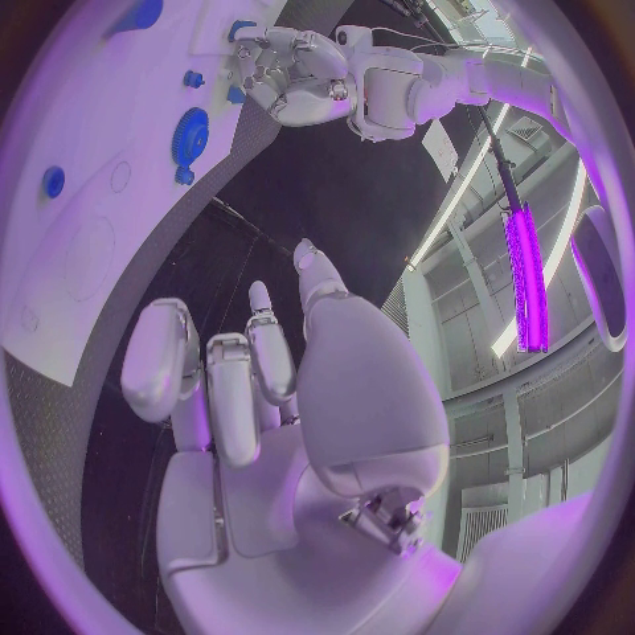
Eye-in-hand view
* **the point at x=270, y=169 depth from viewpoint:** 83 cm
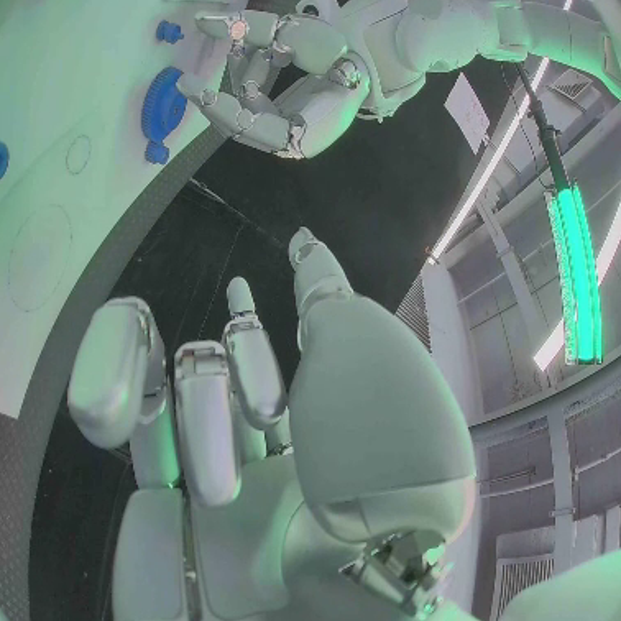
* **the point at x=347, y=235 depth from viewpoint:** 108 cm
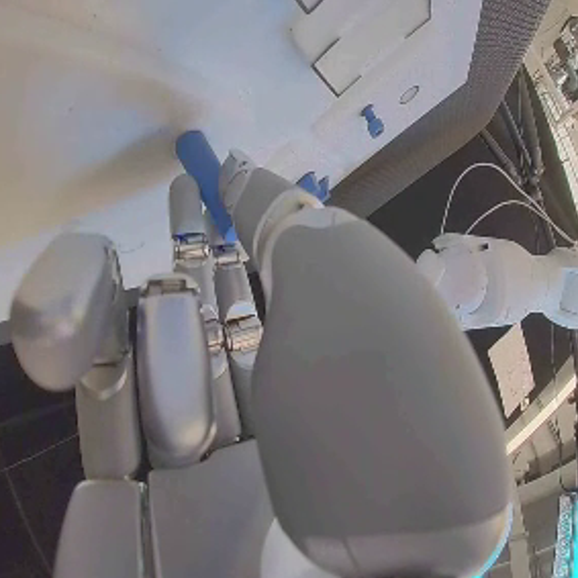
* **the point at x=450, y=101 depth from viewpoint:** 29 cm
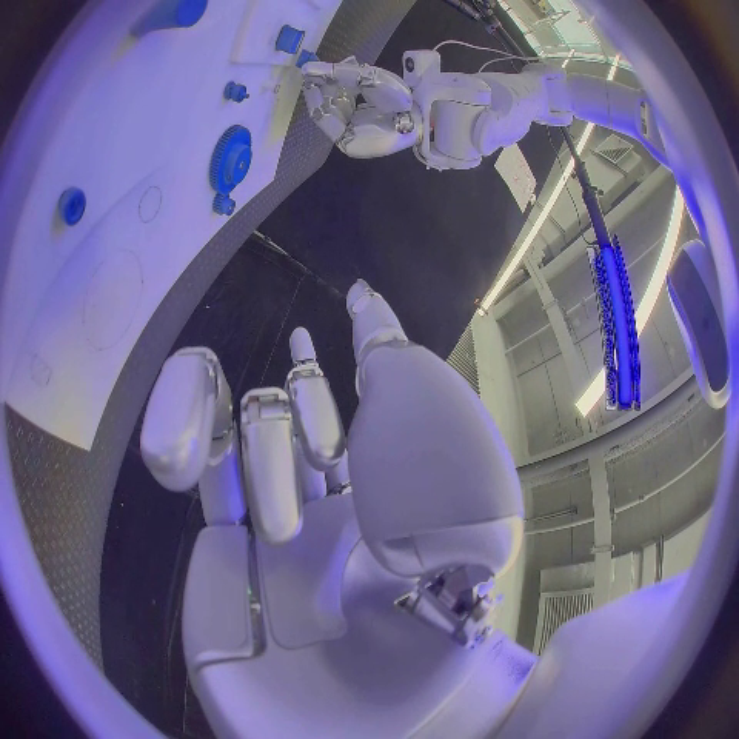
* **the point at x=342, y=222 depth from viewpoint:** 90 cm
